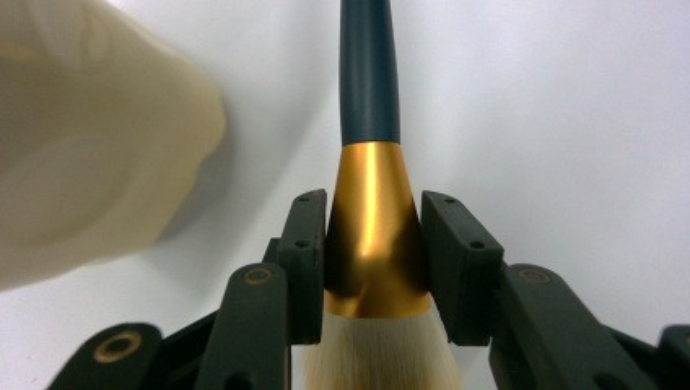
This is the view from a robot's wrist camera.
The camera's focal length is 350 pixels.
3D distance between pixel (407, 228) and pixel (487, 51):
0.088 metres.
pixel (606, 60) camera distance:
0.127 metres.
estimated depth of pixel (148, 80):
0.087 metres.
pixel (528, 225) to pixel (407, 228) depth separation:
0.050 metres.
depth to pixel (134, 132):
0.087 metres.
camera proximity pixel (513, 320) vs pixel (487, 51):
Pixel (513, 320).
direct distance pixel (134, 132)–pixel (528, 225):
0.132 metres.
